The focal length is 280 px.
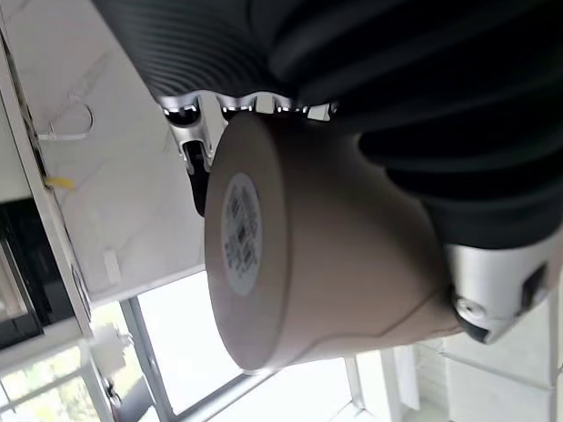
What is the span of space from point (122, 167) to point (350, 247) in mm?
1276

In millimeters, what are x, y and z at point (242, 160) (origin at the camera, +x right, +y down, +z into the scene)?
(-12, -16, 90)

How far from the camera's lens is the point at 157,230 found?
1.248 metres

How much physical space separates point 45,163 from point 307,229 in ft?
4.273

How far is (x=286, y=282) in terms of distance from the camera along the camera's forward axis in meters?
0.074

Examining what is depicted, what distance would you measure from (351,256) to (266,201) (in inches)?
1.12

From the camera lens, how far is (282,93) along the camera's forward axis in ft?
0.286

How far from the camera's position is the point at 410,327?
0.091 metres

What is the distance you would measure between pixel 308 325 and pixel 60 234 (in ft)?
4.272

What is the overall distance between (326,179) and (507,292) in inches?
2.37

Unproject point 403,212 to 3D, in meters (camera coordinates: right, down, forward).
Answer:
(0.036, 0.000, 0.083)

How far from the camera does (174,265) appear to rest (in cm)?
130.1

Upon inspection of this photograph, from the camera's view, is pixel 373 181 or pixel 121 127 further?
pixel 121 127

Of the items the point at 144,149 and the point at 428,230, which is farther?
the point at 144,149

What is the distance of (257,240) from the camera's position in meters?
0.083

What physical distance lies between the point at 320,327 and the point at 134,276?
1342 millimetres

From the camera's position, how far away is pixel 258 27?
0.214 ft

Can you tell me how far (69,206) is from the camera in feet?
3.563

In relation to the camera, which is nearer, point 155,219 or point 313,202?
point 313,202

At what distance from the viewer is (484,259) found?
7.5 centimetres

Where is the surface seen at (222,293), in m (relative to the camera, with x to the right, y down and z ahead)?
(-0.021, 0.029, 0.099)
